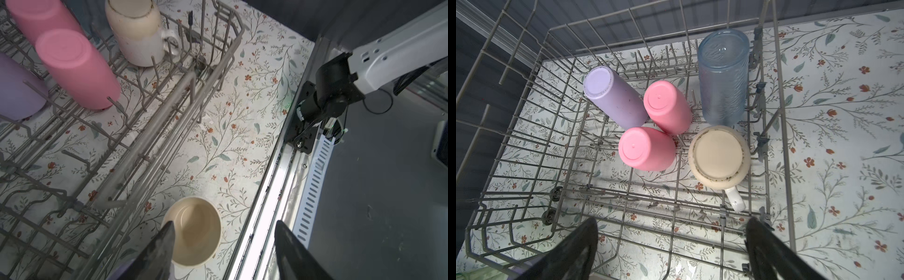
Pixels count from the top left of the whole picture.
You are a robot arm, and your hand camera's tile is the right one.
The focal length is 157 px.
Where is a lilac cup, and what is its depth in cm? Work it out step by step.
Location: (613, 97)
Edge pixels: (603, 111), (628, 84)
Size in pixels = sqrt((628 - 603)^2 + (111 - 84)^2) = 37 px
Physical size ≈ 6.7 cm
Distance from the camera = focal length * physical size / size in pixels = 157 * 6.7 / 37 = 28.4 cm
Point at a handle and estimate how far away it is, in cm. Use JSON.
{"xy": [736, 200], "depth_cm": 22.3}
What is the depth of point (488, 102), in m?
0.579
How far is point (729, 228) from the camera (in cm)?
28.6
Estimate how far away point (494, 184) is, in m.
0.523
